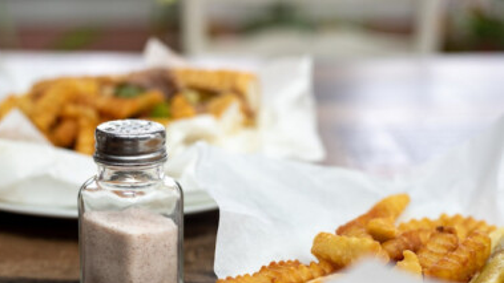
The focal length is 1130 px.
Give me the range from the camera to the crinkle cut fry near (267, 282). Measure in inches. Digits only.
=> 22.7
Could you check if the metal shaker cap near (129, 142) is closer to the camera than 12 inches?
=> No
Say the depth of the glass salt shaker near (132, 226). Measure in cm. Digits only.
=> 61.6
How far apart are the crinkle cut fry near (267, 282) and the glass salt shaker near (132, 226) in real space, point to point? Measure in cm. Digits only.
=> 8.6
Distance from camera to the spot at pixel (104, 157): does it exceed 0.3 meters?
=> Yes
